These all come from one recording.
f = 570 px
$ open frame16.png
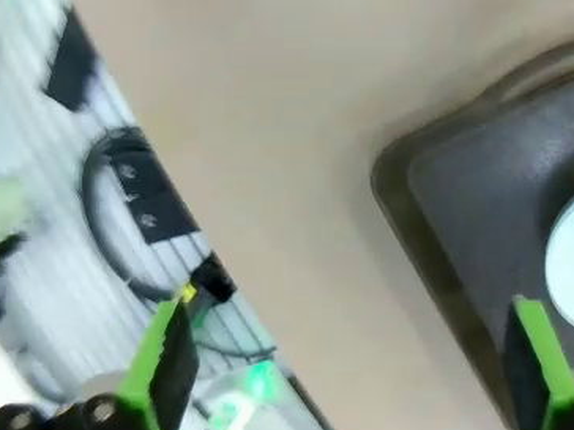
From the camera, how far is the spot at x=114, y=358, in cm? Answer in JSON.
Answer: {"answer_cm": 79.5}
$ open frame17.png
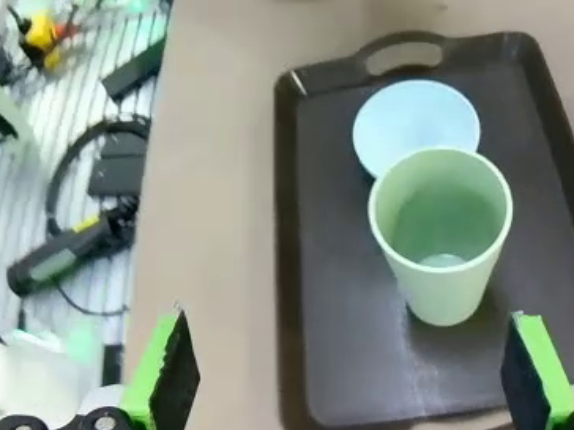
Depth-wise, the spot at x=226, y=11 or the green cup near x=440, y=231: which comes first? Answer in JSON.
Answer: {"answer": "green cup near x=440, y=231"}
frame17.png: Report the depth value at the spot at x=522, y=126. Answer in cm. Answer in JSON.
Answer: {"answer_cm": 52.5}
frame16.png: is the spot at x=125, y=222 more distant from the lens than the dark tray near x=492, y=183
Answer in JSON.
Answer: {"answer": true}
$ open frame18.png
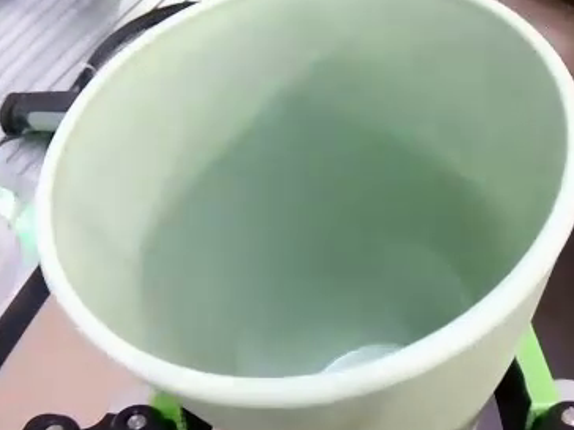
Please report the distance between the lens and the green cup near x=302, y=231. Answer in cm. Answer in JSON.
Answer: {"answer_cm": 15.8}
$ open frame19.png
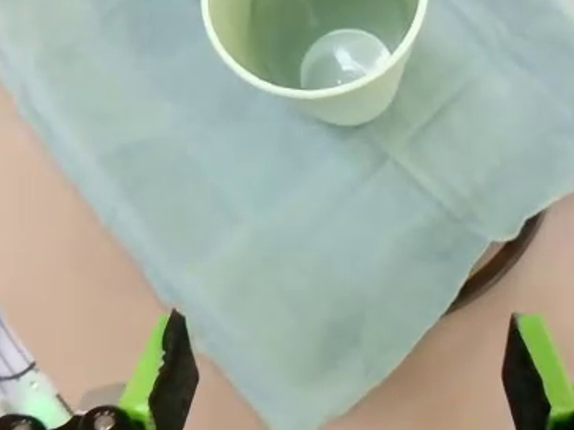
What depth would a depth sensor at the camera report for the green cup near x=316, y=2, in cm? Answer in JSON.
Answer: {"answer_cm": 30.7}
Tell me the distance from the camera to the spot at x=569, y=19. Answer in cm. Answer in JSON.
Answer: {"answer_cm": 31.2}
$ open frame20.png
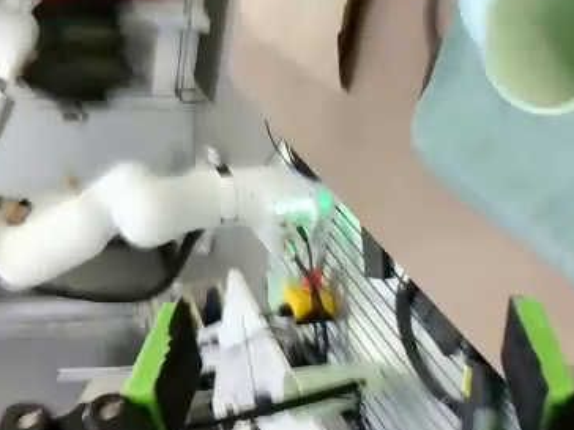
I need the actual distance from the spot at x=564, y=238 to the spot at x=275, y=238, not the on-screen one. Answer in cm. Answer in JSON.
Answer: {"answer_cm": 76.7}
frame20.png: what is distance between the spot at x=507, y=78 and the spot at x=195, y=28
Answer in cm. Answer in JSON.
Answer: {"answer_cm": 425.5}
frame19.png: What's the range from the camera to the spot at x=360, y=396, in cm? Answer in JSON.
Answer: {"answer_cm": 34.9}
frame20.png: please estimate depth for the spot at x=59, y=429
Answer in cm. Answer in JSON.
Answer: {"answer_cm": 9.9}
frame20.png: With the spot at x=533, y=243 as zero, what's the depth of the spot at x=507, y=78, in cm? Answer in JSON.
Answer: {"answer_cm": -18.4}
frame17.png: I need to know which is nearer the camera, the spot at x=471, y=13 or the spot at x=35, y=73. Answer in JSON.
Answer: {"answer": "spot at x=471, y=13"}
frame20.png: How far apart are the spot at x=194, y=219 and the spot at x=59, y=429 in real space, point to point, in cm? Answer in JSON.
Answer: {"answer_cm": 93.6}
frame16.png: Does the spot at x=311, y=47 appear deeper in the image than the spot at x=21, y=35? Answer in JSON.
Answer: {"answer": false}
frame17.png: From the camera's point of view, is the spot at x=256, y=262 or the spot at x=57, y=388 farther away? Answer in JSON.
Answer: {"answer": "spot at x=57, y=388"}
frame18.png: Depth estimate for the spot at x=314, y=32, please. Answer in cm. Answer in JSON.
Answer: {"answer_cm": 11.6}
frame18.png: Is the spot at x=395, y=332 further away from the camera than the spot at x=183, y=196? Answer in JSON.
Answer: {"answer": true}
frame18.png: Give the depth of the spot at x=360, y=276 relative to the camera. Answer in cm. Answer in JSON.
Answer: {"answer_cm": 17.3}
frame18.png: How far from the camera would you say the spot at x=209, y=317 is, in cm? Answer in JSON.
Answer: {"answer_cm": 13.9}
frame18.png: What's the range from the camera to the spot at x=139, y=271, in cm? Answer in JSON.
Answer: {"answer_cm": 11.2}
